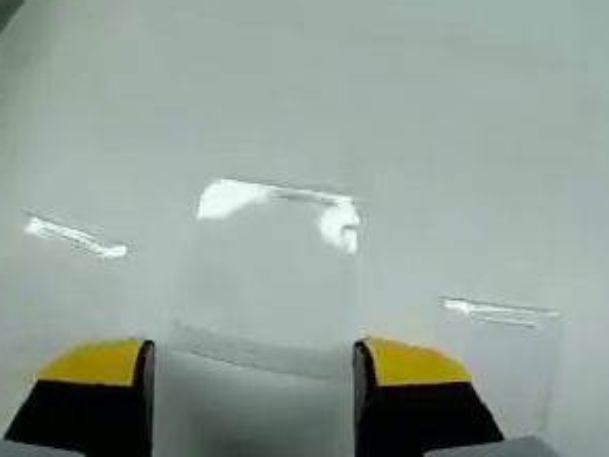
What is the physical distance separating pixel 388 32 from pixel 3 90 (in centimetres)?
17.6

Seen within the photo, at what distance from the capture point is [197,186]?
148mm

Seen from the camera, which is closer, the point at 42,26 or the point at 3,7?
the point at 3,7

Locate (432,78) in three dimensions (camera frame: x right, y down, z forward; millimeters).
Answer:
(52, -56, 160)

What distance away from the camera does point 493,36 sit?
16.7 cm

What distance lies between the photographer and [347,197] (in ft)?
0.481

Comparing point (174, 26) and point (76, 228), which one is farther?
point (174, 26)

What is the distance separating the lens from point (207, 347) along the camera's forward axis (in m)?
0.133

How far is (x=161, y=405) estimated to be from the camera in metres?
0.127

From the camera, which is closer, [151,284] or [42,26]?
[151,284]

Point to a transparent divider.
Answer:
[263,274]

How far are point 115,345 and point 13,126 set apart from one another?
12.1 centimetres

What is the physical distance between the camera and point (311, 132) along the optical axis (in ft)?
0.504

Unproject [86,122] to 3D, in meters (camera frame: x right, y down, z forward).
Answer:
(-0.086, -0.040, 0.155)

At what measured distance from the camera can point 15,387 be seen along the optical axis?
0.125m

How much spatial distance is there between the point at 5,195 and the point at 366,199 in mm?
139

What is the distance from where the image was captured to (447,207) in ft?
0.478

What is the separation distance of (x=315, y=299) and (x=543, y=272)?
8.0cm
